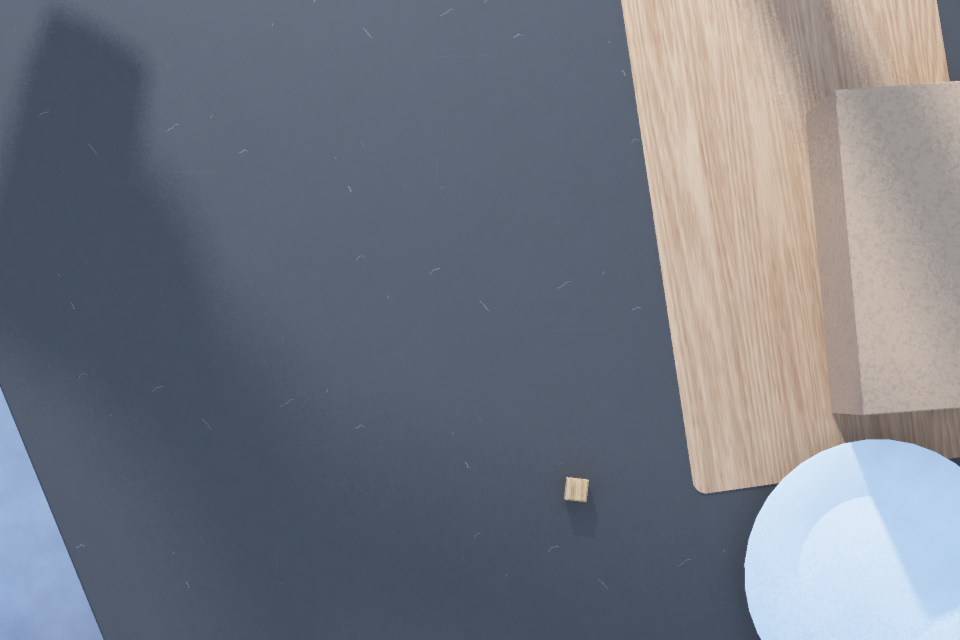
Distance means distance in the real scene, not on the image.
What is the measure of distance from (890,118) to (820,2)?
0.500 ft

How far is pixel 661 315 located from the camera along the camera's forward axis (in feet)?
3.59

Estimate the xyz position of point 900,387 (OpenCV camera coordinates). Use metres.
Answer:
(0.321, 0.051, 0.999)

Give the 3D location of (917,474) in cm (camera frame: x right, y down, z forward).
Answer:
(35.9, 12.7, 107.6)

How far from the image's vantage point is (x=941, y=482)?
1075 millimetres

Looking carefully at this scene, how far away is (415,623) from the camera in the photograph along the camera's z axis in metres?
1.08

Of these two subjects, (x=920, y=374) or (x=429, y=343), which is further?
(x=429, y=343)

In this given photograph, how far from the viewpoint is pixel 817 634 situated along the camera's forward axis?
1.07m

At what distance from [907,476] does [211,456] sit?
575mm

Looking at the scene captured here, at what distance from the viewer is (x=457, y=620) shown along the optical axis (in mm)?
1083

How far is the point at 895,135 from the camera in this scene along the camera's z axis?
1009 millimetres

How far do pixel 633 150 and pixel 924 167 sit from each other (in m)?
0.23

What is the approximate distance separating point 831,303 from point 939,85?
189 millimetres

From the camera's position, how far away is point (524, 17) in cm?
110.7

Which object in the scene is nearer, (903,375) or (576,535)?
(903,375)

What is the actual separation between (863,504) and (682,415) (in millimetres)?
165

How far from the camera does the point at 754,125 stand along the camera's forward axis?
1.10m

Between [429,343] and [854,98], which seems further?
[429,343]

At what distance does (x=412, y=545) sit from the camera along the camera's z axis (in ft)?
3.56

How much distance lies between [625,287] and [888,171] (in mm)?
229

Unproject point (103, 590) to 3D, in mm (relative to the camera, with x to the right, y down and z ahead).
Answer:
(-311, 224, 1083)
